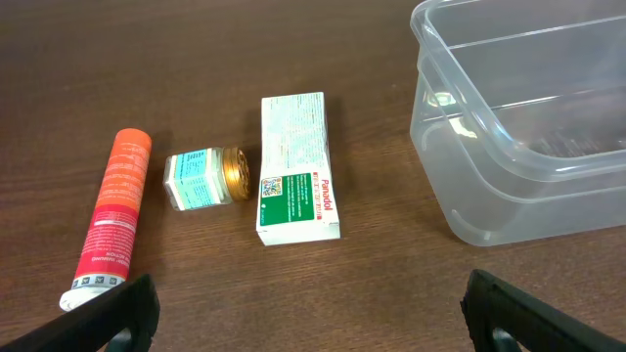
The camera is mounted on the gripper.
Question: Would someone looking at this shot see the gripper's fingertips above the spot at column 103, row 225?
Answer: No

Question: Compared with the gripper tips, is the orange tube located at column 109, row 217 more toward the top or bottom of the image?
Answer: Top

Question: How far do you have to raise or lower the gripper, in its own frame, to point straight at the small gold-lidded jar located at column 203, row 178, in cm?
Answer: Down: 2.2 centimetres

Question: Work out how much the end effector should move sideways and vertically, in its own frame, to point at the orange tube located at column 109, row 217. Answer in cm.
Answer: Left: 13.6 centimetres, down: 4.4 centimetres

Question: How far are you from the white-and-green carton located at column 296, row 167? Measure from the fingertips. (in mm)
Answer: About 126 millimetres

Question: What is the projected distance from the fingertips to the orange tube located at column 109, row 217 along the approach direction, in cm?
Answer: About 10.5 centimetres

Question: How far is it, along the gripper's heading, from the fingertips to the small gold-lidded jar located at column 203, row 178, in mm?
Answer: About 119 millimetres

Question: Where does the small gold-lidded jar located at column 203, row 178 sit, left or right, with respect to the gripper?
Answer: Left

